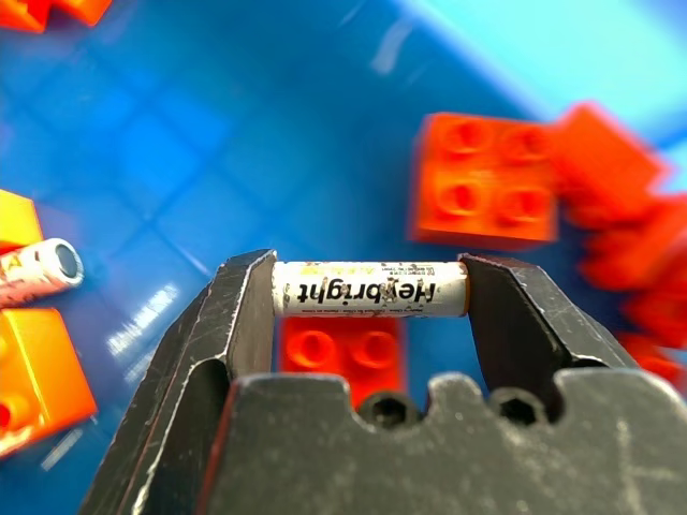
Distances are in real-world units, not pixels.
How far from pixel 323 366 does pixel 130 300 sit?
0.06 metres

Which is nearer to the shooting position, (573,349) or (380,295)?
(573,349)

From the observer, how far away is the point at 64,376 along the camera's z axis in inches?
4.26

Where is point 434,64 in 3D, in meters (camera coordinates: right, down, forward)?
(0.029, -0.058, 0.129)

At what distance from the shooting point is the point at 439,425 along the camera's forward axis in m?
0.05

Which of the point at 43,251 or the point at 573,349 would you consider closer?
the point at 573,349

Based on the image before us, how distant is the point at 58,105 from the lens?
4.96 inches

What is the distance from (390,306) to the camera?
0.342ft

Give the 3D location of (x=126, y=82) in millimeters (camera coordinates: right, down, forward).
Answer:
(-64, -53, 127)

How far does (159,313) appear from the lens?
11.9cm

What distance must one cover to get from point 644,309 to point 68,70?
17.8 centimetres

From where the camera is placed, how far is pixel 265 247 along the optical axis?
121 mm

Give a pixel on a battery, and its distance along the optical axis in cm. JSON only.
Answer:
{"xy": [370, 289], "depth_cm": 10.3}

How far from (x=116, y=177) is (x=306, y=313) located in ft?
0.23

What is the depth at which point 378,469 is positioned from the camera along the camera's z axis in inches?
1.87

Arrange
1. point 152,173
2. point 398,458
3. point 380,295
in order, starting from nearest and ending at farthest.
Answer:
1. point 398,458
2. point 380,295
3. point 152,173

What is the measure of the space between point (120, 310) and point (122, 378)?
0.73 inches

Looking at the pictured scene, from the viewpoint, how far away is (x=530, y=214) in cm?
10.5
